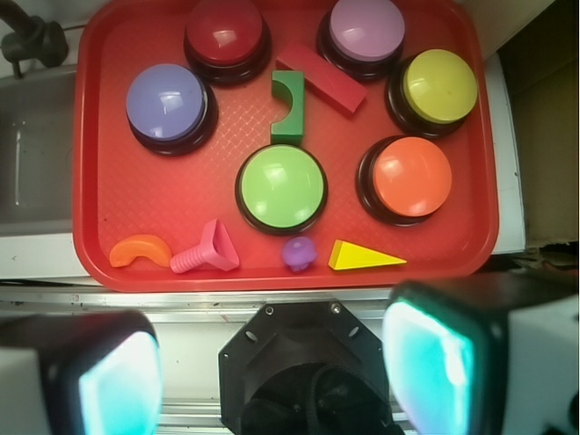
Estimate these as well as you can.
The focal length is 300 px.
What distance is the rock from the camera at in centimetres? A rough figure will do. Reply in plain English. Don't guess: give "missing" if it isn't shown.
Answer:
missing
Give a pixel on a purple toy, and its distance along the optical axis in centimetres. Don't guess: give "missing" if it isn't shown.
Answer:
x=299, y=253, 27 cm
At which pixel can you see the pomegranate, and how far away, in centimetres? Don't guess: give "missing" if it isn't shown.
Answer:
missing
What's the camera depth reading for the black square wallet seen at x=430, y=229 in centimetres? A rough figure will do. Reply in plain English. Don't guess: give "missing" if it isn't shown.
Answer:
missing
